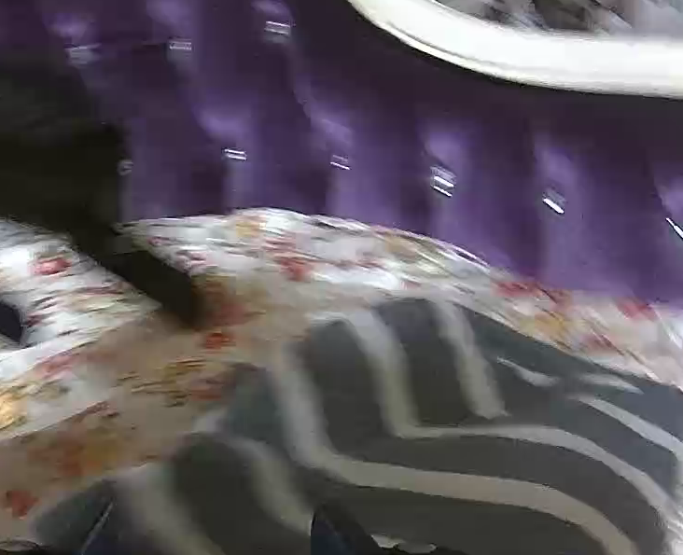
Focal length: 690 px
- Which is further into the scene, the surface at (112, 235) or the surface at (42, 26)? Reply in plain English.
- Comparing how far the surface at (112, 235) and the surface at (42, 26) are from the camera, the farther is the surface at (42, 26).
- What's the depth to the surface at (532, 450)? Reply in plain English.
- Relative to the camera, the surface at (532, 450) sits at a depth of 218 mm.
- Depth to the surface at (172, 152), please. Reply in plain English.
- The distance between the camera and the surface at (172, 152) comes out to 610 mm.
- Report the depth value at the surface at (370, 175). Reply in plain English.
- The camera depth at the surface at (370, 175) is 553 mm.
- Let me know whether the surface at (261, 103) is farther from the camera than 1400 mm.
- nope
